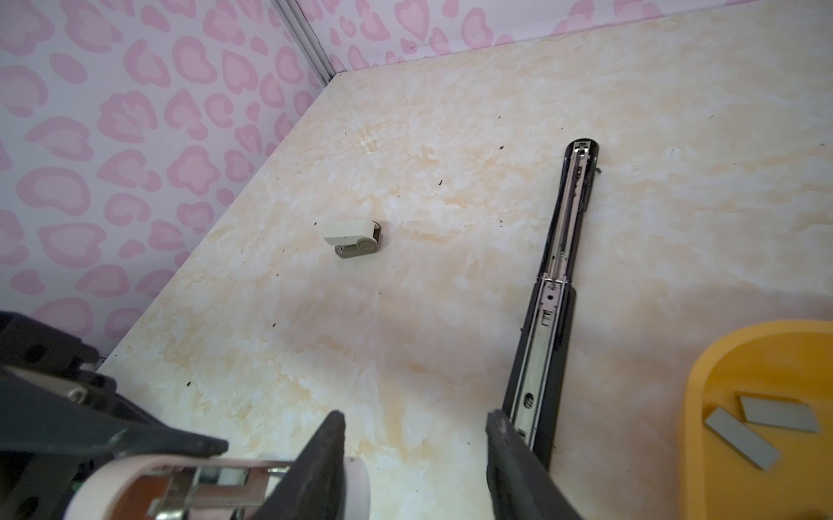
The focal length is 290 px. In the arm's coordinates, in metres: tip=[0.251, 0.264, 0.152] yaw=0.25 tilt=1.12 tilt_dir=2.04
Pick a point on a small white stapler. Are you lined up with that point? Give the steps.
Small white stapler: pixel (354, 237)
Where the gripper would land if lowered straight down: (495, 454)
Gap right in the image ≈ -0.120 m
Gap up in the image ≈ 0.197 m
Image right, in the arm's axes = (cos(yaw), sin(yaw)) = (cos(0.25), sin(0.25)) = (0.969, 0.247)
Image up, in the arm's axes = (-sin(yaw), cos(yaw)) = (-0.247, 0.969)
Move = gap right × image right + gap up × image up = -0.120 × (0.969, 0.247) + 0.197 × (-0.247, 0.969) = (-0.165, 0.161) m
Target = tip + move = (0.251, 0.264) + (-0.165, 0.161) = (0.086, 0.425) m
Distance to move = √((-0.165)² + 0.161²) = 0.231 m
Lined up (within 0.02 m)? 0.231 ≥ 0.02, so no
